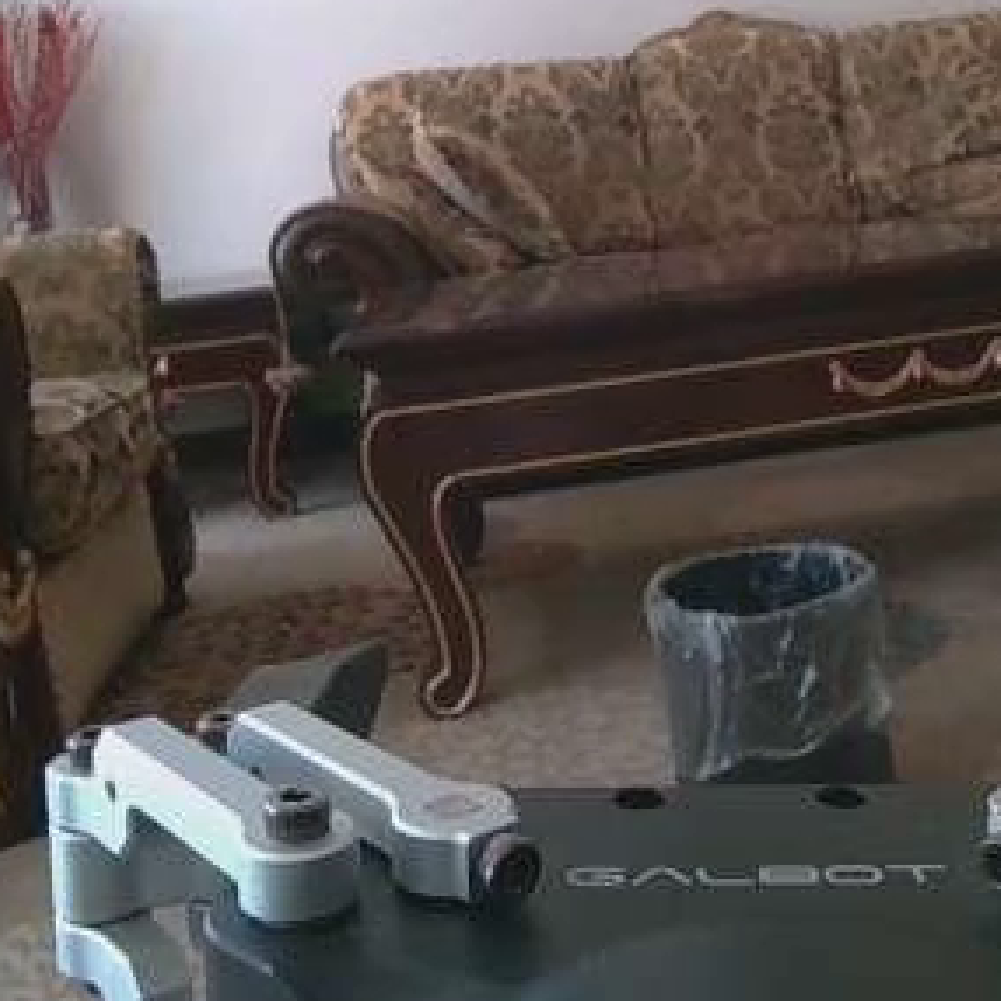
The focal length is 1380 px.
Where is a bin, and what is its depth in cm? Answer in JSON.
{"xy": [764, 659], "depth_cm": 122.9}
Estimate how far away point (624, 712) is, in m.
1.716
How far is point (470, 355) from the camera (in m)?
1.701
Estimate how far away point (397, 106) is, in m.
3.359
